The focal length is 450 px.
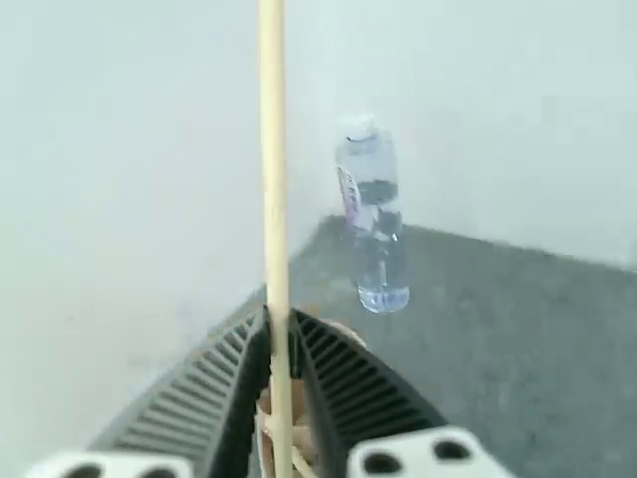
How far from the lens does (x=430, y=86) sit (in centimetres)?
56.3

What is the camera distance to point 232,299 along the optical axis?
2.144 ft

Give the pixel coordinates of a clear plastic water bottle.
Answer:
(373, 213)

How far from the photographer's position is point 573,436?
0.368 metres

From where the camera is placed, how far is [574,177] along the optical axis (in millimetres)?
523

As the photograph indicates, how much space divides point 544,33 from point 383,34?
181 mm

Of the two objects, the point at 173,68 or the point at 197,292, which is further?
the point at 197,292

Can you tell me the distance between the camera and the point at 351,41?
0.586 meters

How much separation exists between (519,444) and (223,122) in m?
0.435

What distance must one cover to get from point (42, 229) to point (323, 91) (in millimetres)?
388

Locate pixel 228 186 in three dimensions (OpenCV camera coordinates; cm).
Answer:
(-10.4, -6.1, 57.6)

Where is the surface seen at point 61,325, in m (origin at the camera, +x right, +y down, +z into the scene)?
(-0.250, 0.091, 0.457)

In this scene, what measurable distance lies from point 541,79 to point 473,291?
24.1 cm

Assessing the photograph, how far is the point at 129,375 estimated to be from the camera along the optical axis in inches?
21.64

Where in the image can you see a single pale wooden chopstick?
(271, 149)

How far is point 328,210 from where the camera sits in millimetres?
603

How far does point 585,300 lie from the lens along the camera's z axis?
0.476 meters
